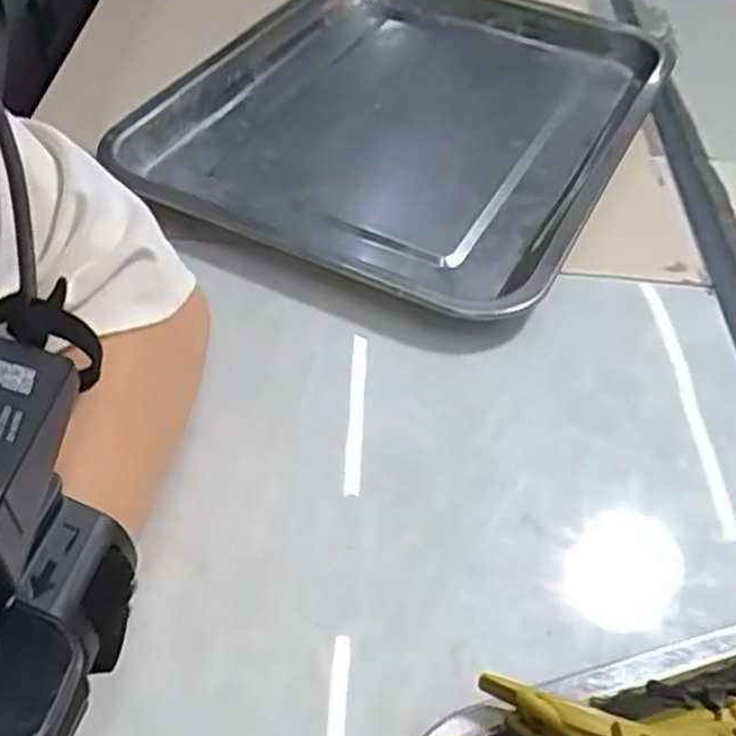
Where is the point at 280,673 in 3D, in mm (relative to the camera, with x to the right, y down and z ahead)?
(-31, 107, 283)

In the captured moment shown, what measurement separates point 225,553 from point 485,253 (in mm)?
227

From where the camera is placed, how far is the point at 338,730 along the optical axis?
0.27 meters

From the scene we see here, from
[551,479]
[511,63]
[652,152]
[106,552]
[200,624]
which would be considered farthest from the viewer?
[511,63]

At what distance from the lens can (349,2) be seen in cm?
62.0

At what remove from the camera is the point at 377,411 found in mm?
372

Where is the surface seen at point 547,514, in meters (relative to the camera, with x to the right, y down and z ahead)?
(0.074, 0.061, 0.347)

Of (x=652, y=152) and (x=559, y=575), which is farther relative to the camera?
(x=652, y=152)

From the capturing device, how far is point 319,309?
408 mm

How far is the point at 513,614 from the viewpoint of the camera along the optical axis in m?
0.31

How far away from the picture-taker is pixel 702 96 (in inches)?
27.07

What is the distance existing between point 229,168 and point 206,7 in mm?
719

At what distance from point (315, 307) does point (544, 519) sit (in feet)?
0.49

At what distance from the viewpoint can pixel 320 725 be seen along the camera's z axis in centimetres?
27.1

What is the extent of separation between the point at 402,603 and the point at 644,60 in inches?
18.40

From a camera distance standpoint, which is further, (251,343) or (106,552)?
(251,343)

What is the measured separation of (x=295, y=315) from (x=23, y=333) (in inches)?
7.56

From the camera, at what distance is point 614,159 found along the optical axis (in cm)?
54.2

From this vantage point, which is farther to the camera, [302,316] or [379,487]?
[302,316]

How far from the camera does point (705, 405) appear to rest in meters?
0.41

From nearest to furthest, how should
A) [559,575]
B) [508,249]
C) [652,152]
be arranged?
[559,575] < [508,249] < [652,152]

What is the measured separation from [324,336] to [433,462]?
0.282ft

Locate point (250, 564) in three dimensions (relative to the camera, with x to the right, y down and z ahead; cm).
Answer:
(-4.5, 7.6, 31.3)
